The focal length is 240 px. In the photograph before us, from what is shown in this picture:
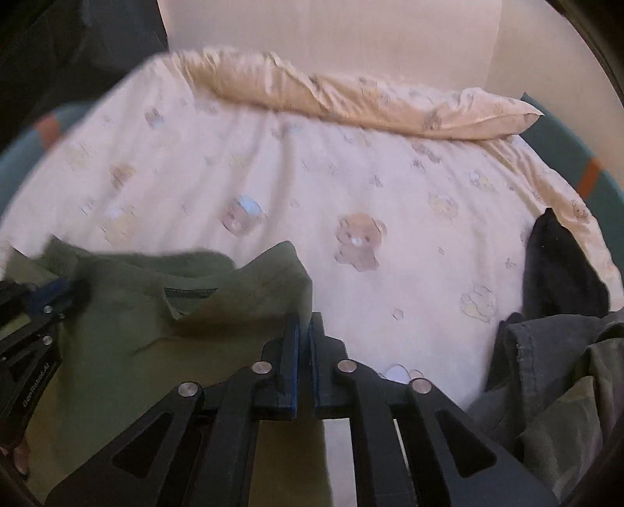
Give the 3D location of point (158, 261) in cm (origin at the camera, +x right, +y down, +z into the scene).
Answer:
(-14.0, 0.1, 20.2)

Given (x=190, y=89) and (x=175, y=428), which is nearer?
(x=175, y=428)

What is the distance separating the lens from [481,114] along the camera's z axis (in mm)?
374

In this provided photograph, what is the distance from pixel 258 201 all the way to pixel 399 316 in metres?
0.202

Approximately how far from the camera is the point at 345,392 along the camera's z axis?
71 mm

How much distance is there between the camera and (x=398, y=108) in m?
0.378

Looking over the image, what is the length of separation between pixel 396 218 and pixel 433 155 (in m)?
0.219

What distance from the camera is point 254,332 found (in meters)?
0.145

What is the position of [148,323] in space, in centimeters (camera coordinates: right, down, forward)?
(-12.9, 5.3, 16.5)

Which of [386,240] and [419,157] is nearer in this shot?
[386,240]

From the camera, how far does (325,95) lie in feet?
1.313

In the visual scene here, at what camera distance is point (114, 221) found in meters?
0.251

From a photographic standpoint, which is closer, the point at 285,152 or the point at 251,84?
the point at 285,152

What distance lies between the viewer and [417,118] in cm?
38.5

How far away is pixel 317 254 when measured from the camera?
0.774 ft

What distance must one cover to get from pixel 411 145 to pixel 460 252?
0.820 feet
